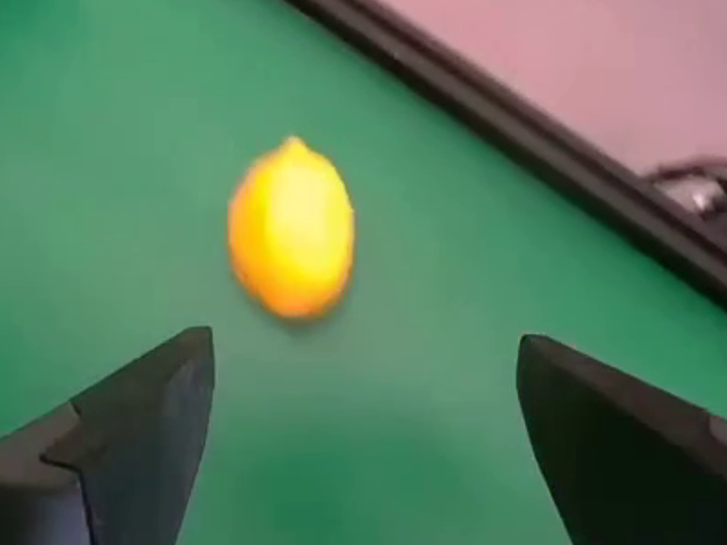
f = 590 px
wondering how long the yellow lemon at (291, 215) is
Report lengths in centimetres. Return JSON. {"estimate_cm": 7.1}
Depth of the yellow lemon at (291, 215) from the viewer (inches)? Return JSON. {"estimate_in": 8.7}
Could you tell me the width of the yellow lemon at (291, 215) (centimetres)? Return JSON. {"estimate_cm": 4.8}
